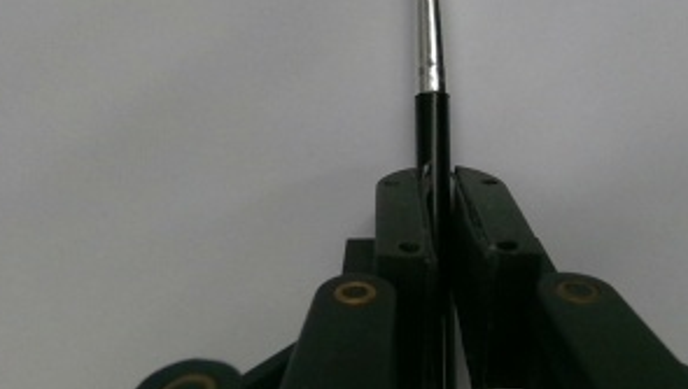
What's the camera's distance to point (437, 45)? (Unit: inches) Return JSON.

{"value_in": 4.5}

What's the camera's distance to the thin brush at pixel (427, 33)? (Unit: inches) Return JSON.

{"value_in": 4.5}

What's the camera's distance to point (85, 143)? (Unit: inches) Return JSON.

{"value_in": 4.8}

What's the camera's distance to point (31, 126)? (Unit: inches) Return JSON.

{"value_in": 4.9}

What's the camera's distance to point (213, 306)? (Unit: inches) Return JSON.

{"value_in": 4.4}

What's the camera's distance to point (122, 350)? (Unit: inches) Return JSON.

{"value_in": 4.4}

